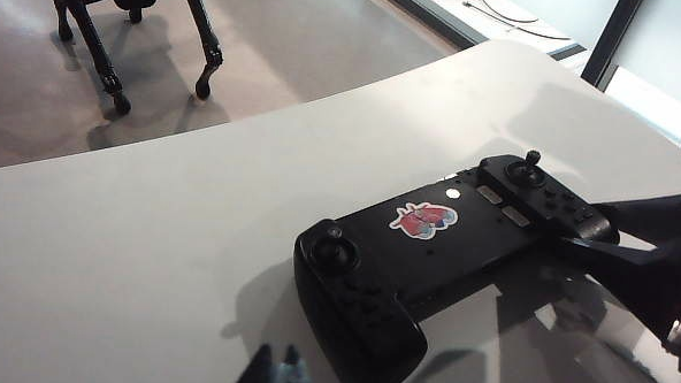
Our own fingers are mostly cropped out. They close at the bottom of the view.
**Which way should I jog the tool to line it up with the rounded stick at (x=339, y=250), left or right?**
right

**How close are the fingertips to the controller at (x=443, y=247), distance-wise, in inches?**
11.1 in

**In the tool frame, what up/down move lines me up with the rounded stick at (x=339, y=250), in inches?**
5.3 in down

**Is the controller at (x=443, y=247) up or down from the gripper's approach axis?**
down

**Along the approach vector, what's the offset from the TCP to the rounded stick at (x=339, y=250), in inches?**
7.8 in

